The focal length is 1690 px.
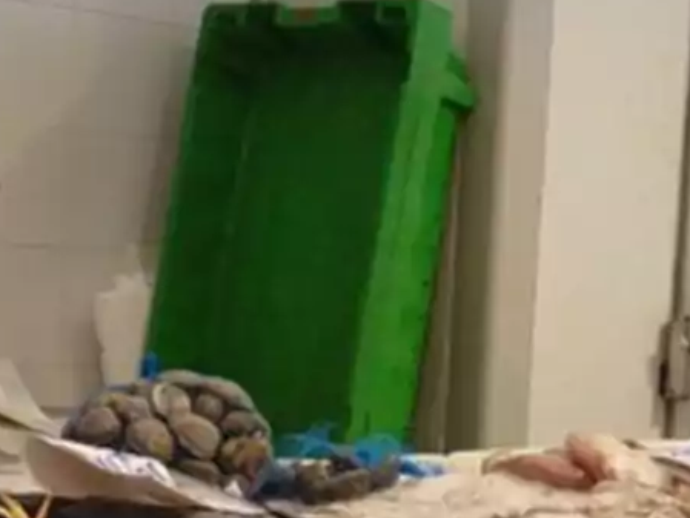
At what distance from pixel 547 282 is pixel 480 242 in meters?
0.12

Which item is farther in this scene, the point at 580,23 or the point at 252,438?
the point at 580,23

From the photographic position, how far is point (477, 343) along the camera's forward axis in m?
2.63

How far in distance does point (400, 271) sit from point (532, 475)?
92 centimetres

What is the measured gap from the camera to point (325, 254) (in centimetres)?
263

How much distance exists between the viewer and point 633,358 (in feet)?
9.24

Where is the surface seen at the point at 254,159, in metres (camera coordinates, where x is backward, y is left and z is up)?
(-2.77, 0.15, 0.16)

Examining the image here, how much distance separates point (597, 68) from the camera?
2.72 metres

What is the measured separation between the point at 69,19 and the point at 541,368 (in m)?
0.92

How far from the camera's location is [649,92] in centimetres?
281

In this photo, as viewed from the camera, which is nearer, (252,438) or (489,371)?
(252,438)

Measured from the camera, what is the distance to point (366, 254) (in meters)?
2.54

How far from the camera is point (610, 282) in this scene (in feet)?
9.04

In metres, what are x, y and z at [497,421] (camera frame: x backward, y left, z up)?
(-2.61, -0.23, -0.25)

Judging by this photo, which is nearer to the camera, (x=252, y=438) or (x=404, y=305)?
(x=252, y=438)

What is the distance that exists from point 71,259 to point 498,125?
715 millimetres

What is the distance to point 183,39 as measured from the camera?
2.87 metres

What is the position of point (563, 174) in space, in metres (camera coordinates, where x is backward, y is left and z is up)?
(-2.66, -0.34, 0.13)

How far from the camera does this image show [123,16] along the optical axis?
2.78 metres

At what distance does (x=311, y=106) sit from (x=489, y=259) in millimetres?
374

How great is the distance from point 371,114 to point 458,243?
25 cm
